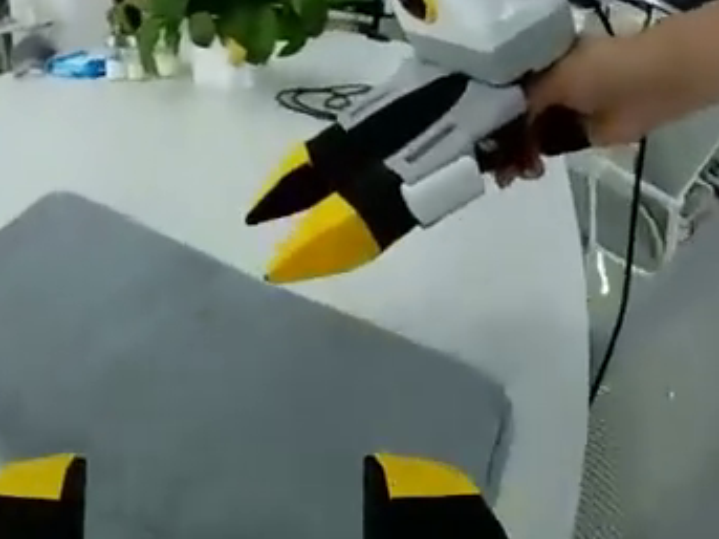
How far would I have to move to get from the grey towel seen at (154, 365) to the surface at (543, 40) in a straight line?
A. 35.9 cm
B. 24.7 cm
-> B.
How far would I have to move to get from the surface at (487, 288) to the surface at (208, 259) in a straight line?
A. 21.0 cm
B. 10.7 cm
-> A.
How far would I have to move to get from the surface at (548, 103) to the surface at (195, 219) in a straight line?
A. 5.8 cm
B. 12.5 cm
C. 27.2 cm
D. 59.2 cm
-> C.
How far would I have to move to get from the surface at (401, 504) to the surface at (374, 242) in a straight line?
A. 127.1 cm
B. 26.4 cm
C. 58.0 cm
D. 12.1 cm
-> D.
